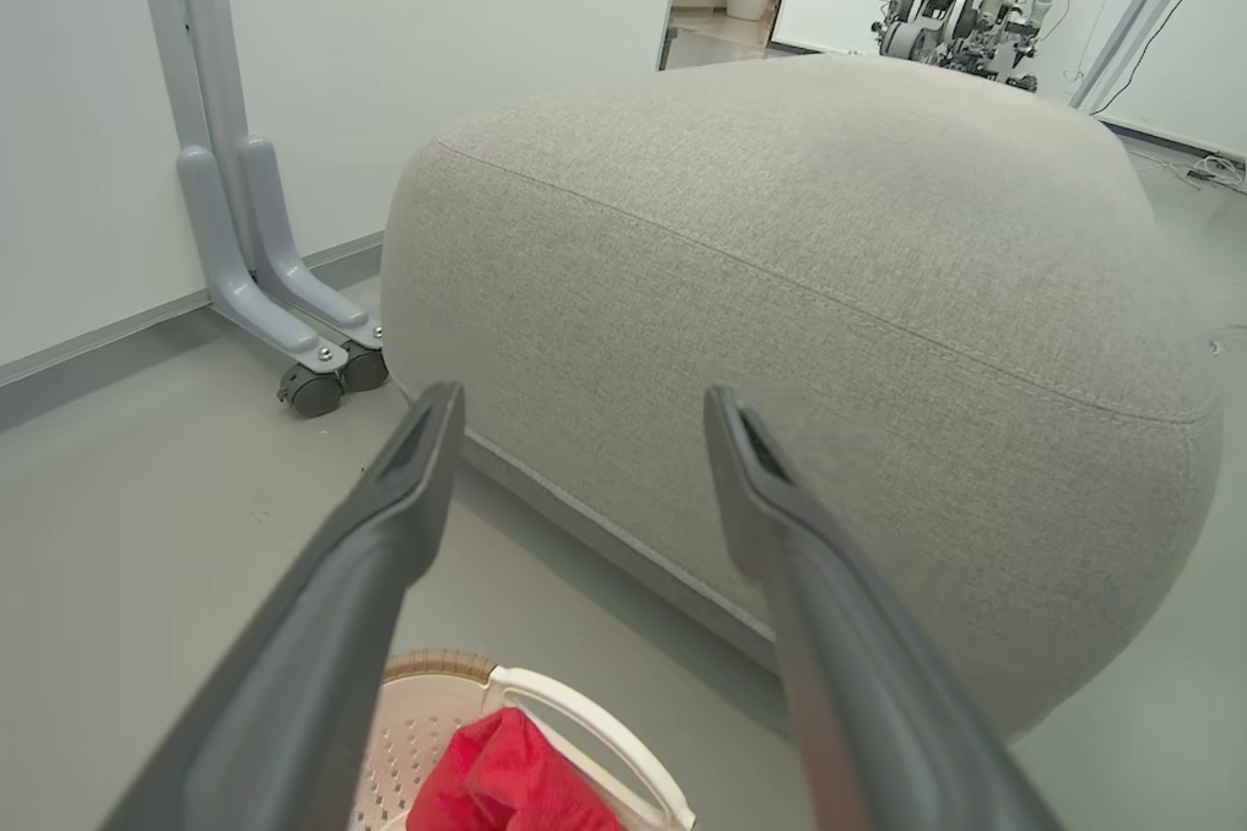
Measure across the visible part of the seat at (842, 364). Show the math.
Physical size ≈ 51.9 cm
Edge pixels: (385, 233), (1218, 472)
Size in the image = √((1218 - 385)² + (472 - 233)²) = 867 px
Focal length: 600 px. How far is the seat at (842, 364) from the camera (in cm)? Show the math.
Depth = focal length · physical size / size in the image = 600 · 51.9 / 867 = 35.9 cm
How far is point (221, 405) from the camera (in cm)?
65.3
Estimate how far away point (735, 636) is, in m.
0.42
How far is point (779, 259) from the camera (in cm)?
32.8
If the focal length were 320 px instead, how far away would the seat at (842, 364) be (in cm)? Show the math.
Depth = focal length · physical size / size in the image = 320 · 51.9 / 867 = 19.2 cm
